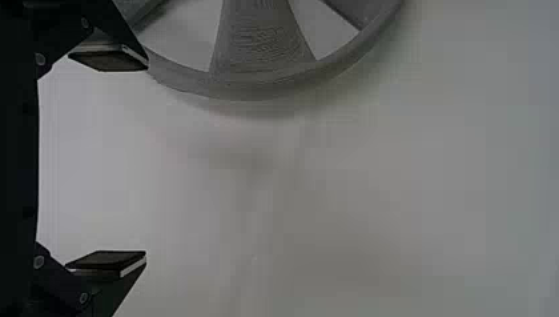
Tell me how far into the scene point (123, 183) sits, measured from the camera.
10 inches

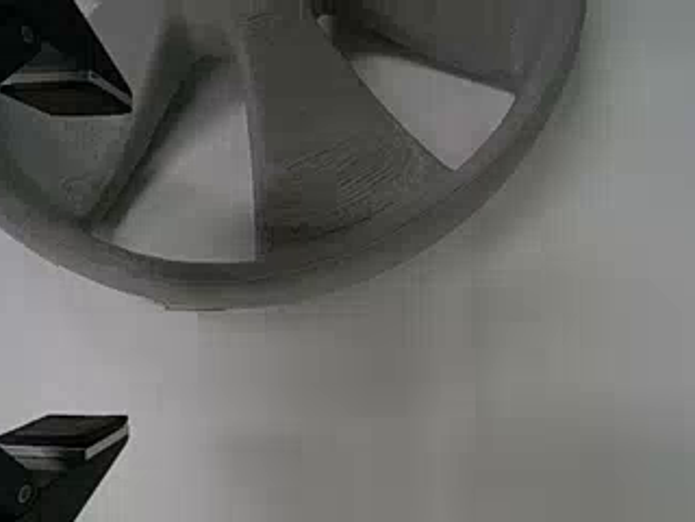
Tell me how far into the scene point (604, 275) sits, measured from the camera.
8 inches

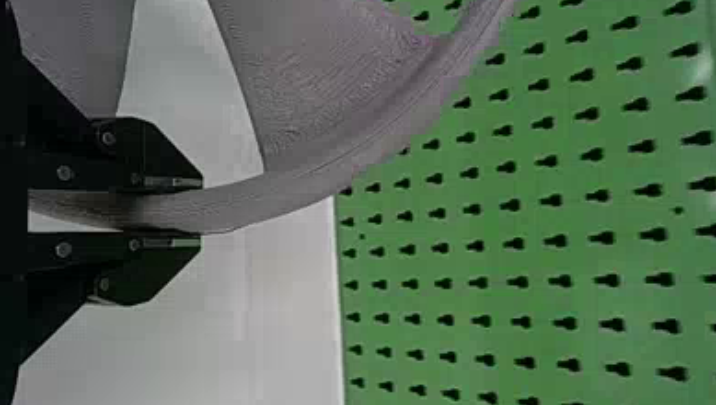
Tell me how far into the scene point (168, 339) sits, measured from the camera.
15 inches

